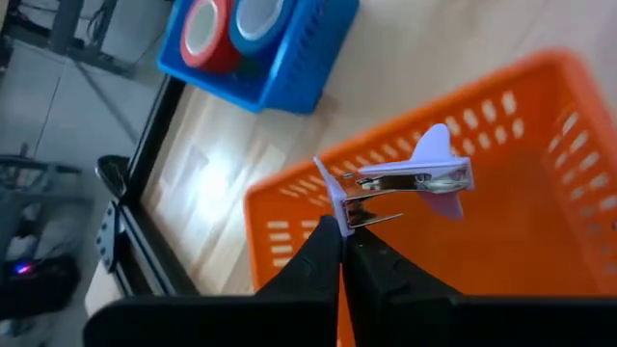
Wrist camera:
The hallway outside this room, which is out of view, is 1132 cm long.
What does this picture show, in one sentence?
A dark gripper holds a lilac and metal staple remover above an orange basket, with a blue basket of tape rolls nearby.
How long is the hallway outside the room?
1132 cm
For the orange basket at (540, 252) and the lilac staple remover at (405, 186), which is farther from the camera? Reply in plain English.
Given the orange basket at (540, 252) and the lilac staple remover at (405, 186), the farther one from the lens is the orange basket.
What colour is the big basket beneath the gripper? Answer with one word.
Orange
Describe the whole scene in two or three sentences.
A black gripper at the bottom of the view holds a small lilac and metal tool over an orange plastic basket on a light wooden table. Behind it, a blue basket holds a red roll and a blue roll of tape. Past the table's dark edge, a grey floor and some blurry dark equipment can be seen.
